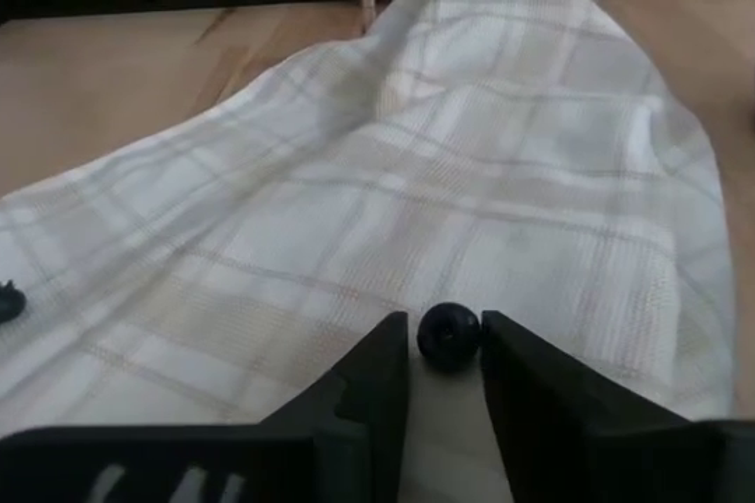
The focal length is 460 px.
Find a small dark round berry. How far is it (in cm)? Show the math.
Pixel: (449, 336)
Edges: (448, 303), (448, 372)
Size in pixels = 372 − 303 = 69 px
Physical size ≈ 1.6 cm
Distance = focal length × physical size / size in pixels = 460 × 1.6 / 69 = 10.7 cm
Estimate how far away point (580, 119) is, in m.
0.173
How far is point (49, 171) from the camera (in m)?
0.219
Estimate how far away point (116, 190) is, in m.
0.199
